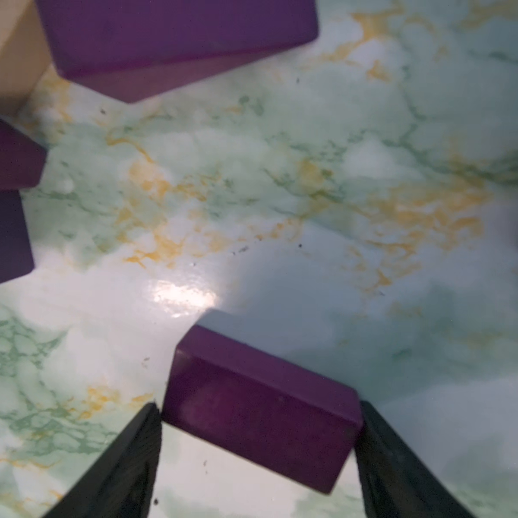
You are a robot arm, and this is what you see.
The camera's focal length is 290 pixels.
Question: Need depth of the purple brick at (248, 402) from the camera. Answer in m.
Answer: 0.088 m

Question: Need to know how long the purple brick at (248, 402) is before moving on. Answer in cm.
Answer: 5.8 cm

